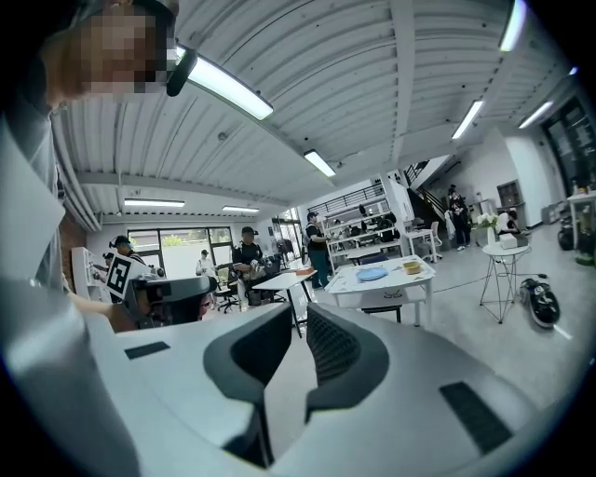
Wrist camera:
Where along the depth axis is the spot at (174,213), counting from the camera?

Its depth is about 339.9 centimetres.

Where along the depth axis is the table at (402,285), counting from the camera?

Its depth is about 72.7 centimetres.

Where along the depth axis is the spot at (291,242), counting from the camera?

Its depth is about 518.1 centimetres.

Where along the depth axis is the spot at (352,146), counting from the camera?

Its depth is about 257.5 centimetres.

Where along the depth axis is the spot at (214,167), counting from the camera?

Its depth is about 221.9 centimetres.

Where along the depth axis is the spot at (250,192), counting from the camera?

Its depth is about 368.6 centimetres.

